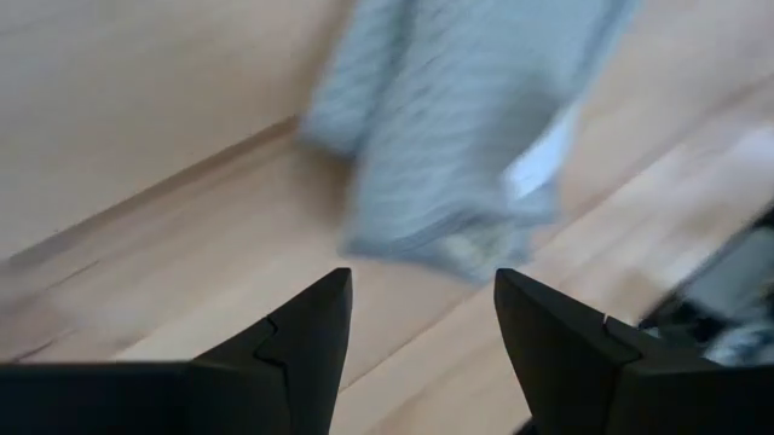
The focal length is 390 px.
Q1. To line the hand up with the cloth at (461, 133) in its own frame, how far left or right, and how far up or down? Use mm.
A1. 14 millimeters right / 38 millimeters up

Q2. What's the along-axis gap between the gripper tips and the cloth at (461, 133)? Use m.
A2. 0.040 meters

